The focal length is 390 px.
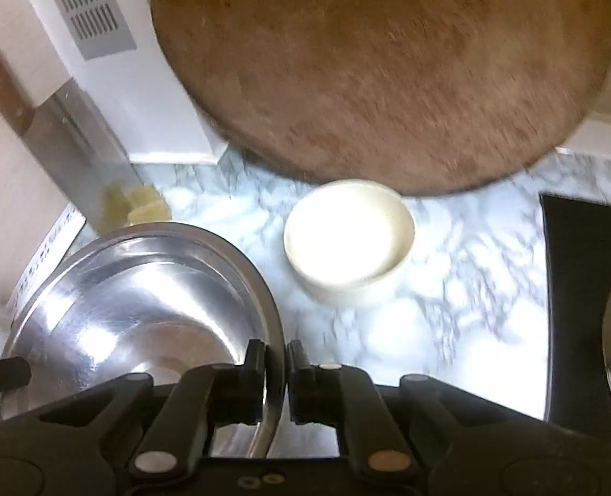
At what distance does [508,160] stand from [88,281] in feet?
1.17

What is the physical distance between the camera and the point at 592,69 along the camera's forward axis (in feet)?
0.75

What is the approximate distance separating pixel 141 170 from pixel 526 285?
45.4 cm

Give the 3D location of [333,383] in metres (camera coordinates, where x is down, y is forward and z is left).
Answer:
(0.035, 0.099, -0.008)

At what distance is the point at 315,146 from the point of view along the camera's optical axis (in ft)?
1.25

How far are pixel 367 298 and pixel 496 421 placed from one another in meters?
0.26

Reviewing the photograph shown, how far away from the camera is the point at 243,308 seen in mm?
175

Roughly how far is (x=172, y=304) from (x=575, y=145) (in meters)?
0.49

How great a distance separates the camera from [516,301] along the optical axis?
1.059 feet

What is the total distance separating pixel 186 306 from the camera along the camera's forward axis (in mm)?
197

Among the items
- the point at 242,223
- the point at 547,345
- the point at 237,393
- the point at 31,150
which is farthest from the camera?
the point at 242,223

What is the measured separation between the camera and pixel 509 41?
23.9 cm

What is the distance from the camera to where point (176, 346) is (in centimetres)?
19.4

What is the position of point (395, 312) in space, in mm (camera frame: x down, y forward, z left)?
(56, 340, -79)

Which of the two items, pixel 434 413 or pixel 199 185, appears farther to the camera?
pixel 199 185

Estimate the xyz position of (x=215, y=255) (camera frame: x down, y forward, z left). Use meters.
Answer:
(0.004, 0.178, 0.041)

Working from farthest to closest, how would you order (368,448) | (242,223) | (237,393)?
1. (242,223)
2. (237,393)
3. (368,448)

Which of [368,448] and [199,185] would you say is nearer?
[368,448]

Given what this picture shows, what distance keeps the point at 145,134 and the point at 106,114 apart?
0.185 ft

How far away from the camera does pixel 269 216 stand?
433mm

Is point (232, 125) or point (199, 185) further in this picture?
point (199, 185)

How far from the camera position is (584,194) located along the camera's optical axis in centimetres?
37.7

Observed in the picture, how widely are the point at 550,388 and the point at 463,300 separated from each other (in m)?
0.11
